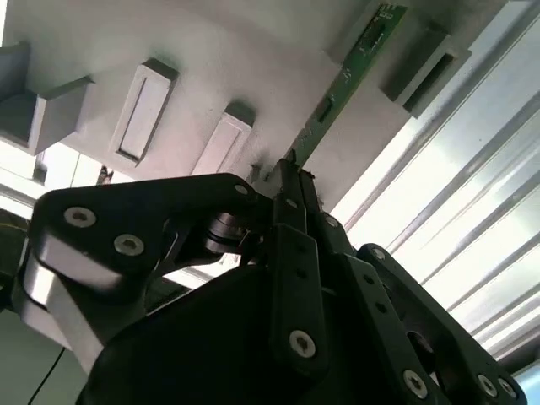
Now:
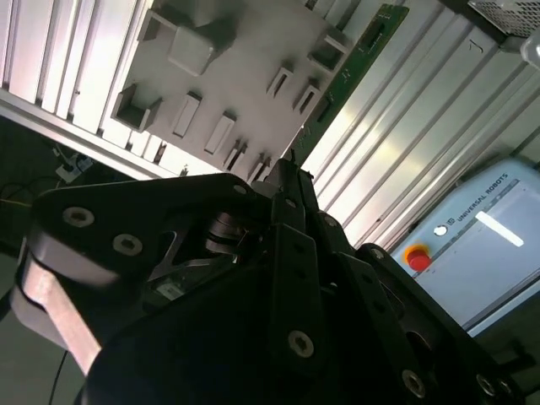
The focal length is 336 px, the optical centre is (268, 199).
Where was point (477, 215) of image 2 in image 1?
out of view
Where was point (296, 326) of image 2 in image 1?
on the gripper
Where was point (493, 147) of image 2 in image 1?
out of view
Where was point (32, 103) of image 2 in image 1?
out of view
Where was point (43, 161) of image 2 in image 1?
hidden
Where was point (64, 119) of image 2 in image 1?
out of view
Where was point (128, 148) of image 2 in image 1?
[42, 179]
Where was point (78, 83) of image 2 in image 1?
out of view
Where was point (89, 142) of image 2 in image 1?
out of view
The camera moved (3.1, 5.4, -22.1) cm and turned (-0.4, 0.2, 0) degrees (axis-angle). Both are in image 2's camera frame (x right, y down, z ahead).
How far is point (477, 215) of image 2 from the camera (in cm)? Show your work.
Same point in image 1: out of view, so can't triangulate
Depth by eye ≈ 43.9 cm
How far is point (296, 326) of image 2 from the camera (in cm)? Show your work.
Same point in image 1: it moves with the camera, so can't triangulate
Depth by eye ≈ 6.8 cm
